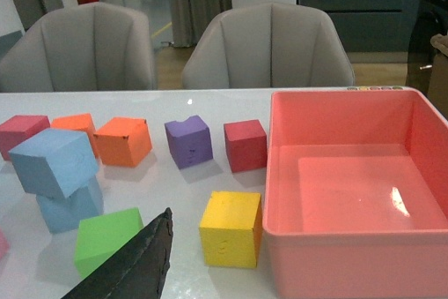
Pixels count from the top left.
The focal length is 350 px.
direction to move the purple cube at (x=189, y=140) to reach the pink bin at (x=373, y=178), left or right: right
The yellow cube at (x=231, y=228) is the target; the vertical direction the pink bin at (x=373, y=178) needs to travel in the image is down.
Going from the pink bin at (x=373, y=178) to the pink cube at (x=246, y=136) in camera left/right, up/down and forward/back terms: 20.0 cm to the left, 6.6 cm up and 0.1 cm back.
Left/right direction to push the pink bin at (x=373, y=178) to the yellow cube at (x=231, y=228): left.
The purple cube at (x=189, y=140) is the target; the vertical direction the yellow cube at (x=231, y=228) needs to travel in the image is up.
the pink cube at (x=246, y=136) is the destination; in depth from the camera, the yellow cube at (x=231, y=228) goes farther
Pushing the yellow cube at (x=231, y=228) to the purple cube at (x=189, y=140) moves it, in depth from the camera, farther
